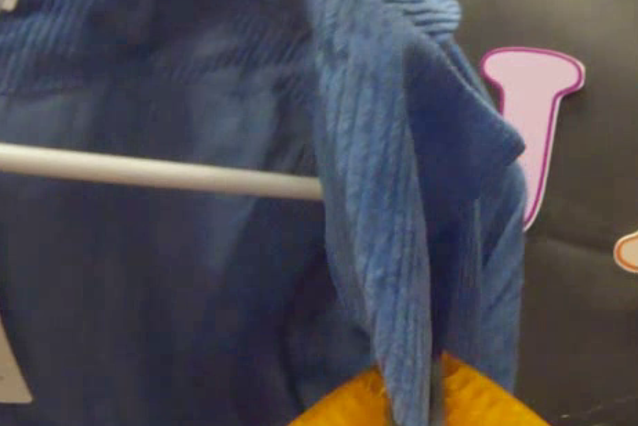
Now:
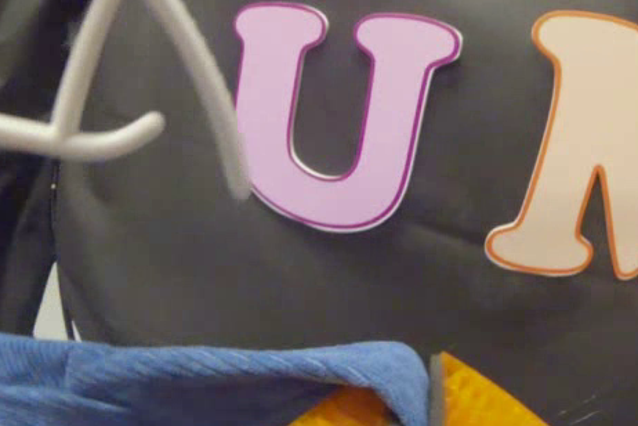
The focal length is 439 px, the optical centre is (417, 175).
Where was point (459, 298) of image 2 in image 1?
[590, 301]
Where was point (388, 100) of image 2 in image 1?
[520, 127]
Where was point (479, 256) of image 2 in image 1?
[609, 263]
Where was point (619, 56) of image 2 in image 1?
out of view
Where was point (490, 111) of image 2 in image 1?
[615, 132]
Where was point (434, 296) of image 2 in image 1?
[569, 302]
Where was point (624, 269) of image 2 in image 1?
out of view
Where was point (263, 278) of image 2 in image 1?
hidden
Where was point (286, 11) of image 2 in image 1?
hidden
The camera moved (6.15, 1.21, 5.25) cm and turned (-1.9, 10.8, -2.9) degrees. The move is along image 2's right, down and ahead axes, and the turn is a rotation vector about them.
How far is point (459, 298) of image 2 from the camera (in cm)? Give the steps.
Same point in image 1: (590, 301)
Lens distortion: too large to triangulate
Depth by eye ≈ 46.1 cm
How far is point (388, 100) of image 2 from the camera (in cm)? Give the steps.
Same point in image 1: (520, 127)
Lens distortion: too large to triangulate
Depth by eye ≈ 46.0 cm
